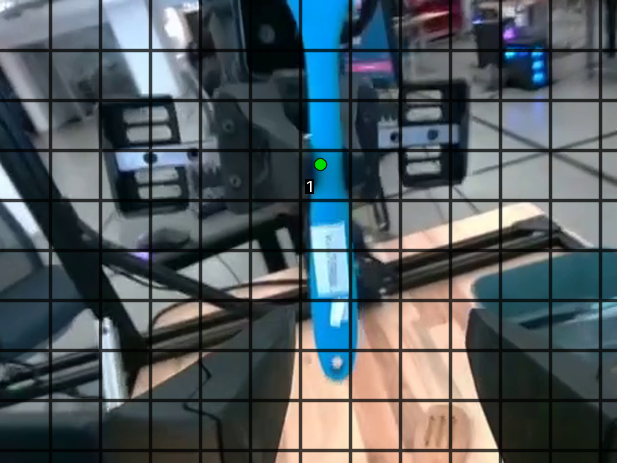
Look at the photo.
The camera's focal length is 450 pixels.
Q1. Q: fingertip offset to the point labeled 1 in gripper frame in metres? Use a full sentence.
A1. Reaching the point labeled 1 means the fingers travel 0.02 m to the left, 0.03 m up and 0.06 m forward.

